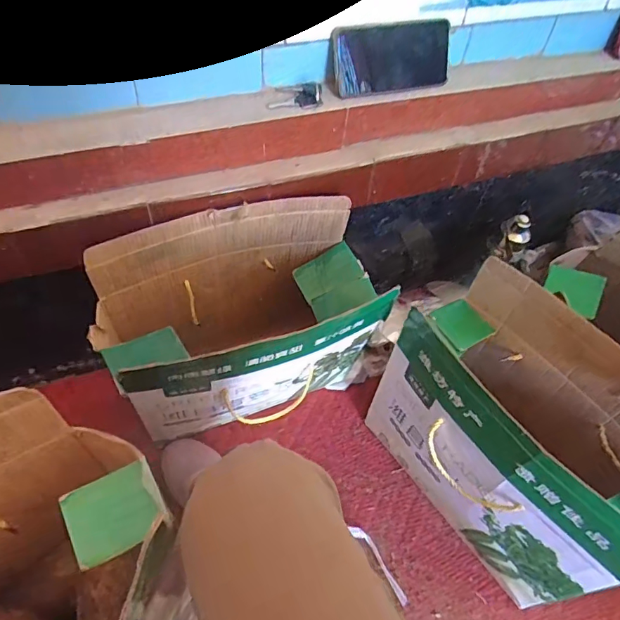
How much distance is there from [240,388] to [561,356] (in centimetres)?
41.9

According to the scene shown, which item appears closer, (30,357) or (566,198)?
(30,357)

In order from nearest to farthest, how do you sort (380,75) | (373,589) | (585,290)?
(373,589), (380,75), (585,290)

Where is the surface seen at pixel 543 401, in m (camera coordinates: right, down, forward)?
(0.320, 0.126, 0.653)

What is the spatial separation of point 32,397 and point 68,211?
9.64 inches

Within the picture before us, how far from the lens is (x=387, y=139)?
25.33 inches

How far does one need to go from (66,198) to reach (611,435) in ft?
2.332

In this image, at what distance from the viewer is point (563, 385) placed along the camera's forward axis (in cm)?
62.4

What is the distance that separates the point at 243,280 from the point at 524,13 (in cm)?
51.8

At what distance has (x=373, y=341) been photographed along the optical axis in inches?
35.23

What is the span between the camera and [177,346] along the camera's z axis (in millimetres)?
608

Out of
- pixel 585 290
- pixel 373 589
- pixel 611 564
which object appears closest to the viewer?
pixel 373 589

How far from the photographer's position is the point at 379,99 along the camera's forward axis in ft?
1.946

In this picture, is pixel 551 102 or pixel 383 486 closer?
pixel 551 102

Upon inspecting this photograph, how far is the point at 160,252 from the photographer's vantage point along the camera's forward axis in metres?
0.590

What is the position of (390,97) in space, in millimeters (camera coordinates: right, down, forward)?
(100, -265, 595)

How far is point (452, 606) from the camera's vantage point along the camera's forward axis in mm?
684

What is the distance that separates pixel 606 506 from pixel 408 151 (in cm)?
46.8

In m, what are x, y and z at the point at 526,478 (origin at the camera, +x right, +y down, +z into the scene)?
(0.231, 0.179, 0.508)

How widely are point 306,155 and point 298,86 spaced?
8.1 centimetres

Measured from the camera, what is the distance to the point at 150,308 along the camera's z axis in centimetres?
67.1

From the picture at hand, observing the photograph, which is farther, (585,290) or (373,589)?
(585,290)

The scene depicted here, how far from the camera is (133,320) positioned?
0.674 metres
